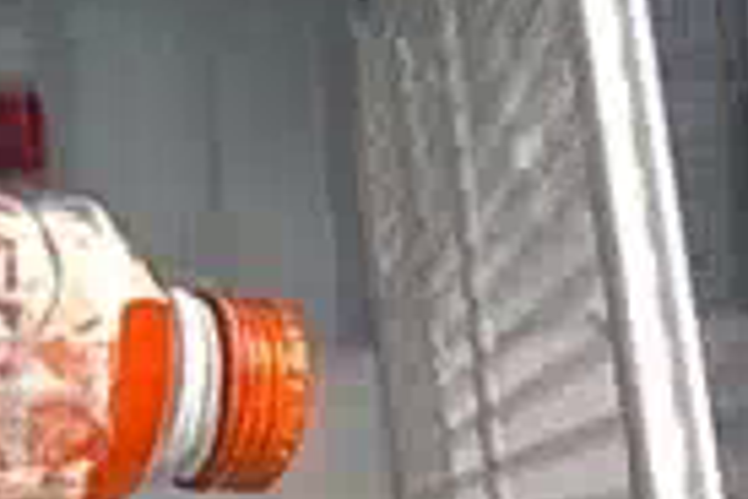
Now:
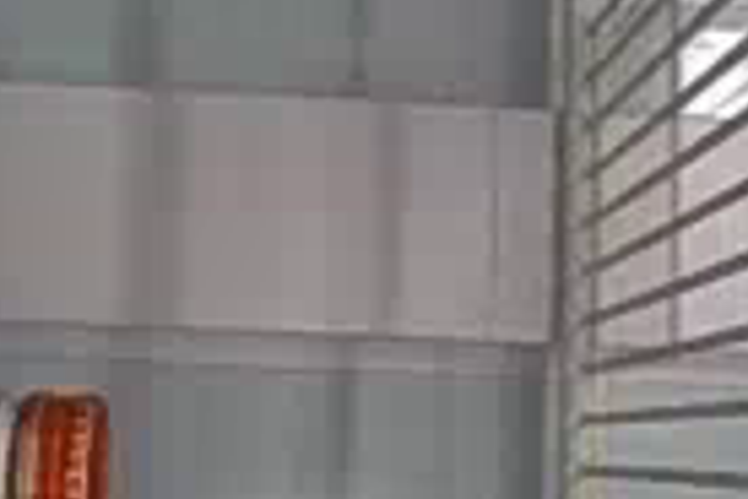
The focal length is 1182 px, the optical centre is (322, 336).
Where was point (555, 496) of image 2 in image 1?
out of view
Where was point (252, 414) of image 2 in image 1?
out of view
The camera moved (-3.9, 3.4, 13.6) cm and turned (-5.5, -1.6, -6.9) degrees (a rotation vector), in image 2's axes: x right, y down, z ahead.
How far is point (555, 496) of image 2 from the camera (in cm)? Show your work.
In image 1: out of view, so can't triangulate
Depth ≈ 41.5 cm
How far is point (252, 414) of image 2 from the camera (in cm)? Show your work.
In image 1: out of view, so can't triangulate
Depth ≈ 41.9 cm
